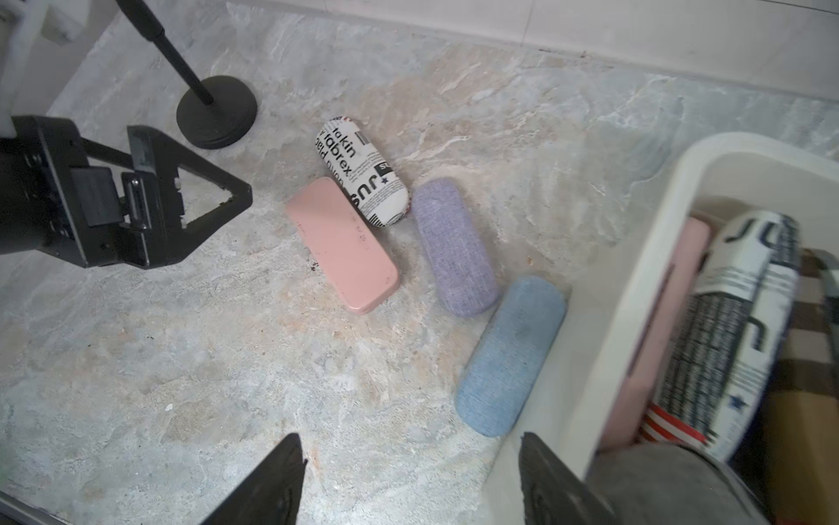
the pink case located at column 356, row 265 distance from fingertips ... 25.5 cm.
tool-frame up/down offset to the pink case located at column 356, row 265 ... Down: 5.0 cm.
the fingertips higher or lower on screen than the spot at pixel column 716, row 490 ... Higher.
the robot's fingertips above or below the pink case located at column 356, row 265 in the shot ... Below.
